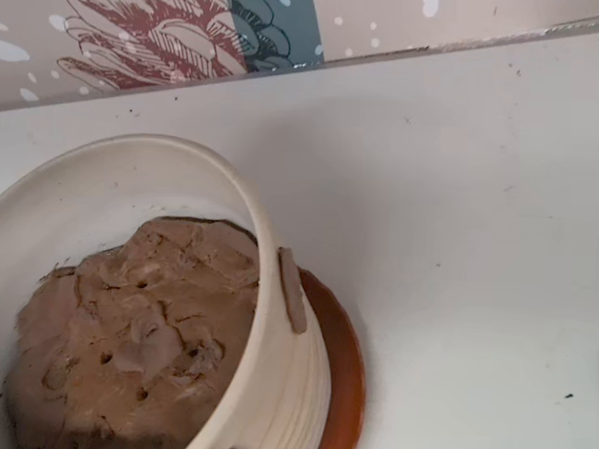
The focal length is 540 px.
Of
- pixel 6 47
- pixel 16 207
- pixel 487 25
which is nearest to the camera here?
pixel 16 207

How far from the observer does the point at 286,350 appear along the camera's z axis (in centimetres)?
26.3

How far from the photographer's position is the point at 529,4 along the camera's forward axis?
1.785 feet

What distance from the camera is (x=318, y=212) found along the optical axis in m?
0.478

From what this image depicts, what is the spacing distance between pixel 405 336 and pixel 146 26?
1.376 feet

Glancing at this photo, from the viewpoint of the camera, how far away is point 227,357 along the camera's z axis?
0.995ft

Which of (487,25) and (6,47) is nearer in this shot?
(487,25)

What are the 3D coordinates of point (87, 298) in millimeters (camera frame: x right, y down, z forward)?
(-134, 45, 348)

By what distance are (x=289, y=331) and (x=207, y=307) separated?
0.256ft

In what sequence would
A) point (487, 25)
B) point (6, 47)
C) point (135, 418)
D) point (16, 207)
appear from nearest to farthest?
point (135, 418), point (16, 207), point (487, 25), point (6, 47)

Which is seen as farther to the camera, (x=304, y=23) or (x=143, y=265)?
(x=304, y=23)

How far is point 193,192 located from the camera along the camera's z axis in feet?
1.148

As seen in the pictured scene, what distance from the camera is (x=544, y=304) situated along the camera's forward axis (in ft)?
1.274

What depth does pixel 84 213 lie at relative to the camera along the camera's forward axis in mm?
357

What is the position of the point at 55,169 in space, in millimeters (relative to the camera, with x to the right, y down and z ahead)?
(-145, -30, 333)

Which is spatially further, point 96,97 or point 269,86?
point 96,97

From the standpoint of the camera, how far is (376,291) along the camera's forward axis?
42.6 cm

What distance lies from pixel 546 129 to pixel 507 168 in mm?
50

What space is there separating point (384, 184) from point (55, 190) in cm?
26.2

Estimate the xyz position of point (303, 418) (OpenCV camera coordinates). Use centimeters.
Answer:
(0.3, 10.2, 29.9)

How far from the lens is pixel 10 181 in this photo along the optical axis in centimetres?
59.6

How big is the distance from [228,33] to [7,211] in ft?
1.119

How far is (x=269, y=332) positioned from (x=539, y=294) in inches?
9.52
